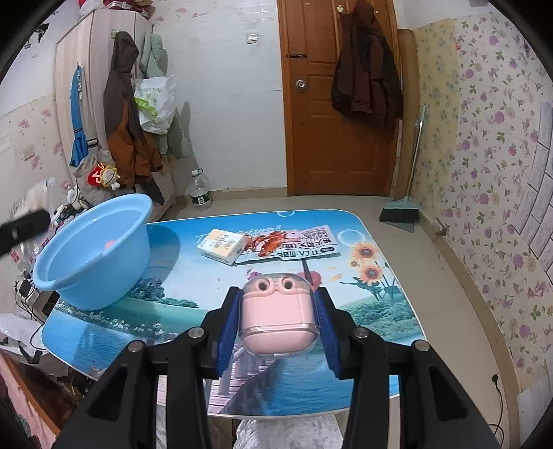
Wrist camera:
Query: Work out how far point <406, 161> is from the camera's viewpoint. Answer in m. Number only.
Result: 1.31
Query: Not the pixel distance, the real one: how far is point <308, 71> from point <406, 161>? Answer in m. Number only.
Result: 0.98
Query: I'd like to know the distance between point <416, 200> and point <190, 129>. Answer in m. Number only.
Result: 1.84
Query: Guess how far point <190, 129> is from the lens. Answer in m. Number only.
Result: 1.41
